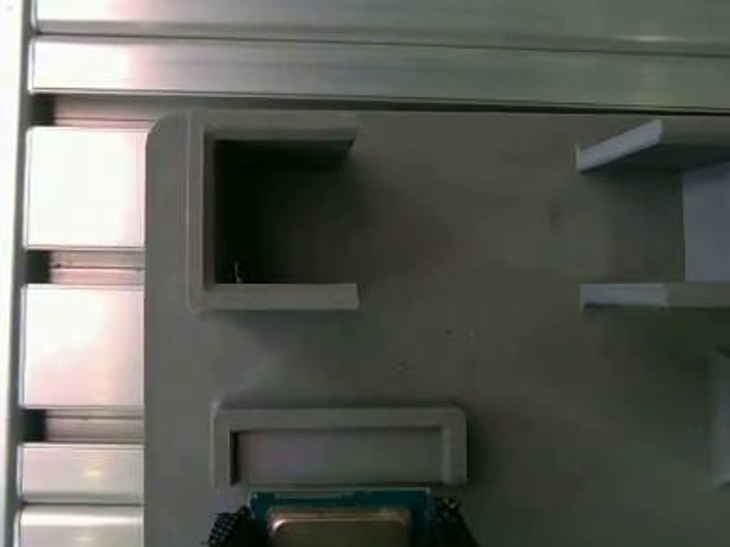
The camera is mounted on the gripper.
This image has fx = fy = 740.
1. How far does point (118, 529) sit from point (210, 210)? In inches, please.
It comes to 3.6 in.
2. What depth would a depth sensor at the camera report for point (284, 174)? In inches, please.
7.0 in from the camera.
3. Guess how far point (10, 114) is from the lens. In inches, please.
It's roughly 7.0 in from the lens.
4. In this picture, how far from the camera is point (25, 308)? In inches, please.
Its depth is about 7.1 in.
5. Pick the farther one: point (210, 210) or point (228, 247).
Point (228, 247) is further.
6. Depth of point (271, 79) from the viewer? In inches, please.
Somewhere near 7.3 in.
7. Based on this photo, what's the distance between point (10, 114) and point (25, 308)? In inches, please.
Around 1.9 in, point to point.
